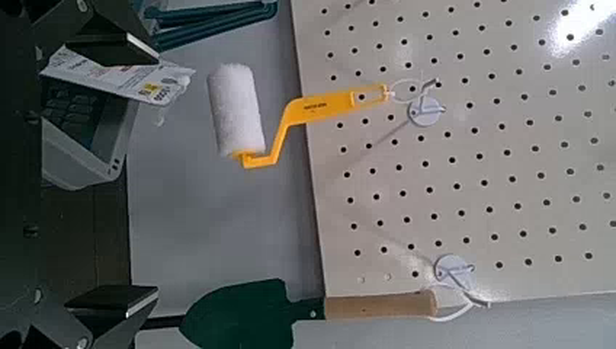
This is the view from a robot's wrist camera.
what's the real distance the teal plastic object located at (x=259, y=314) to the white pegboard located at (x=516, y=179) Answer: around 29.5 centimetres
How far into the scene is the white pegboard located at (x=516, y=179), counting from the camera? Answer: around 33.3 centimetres
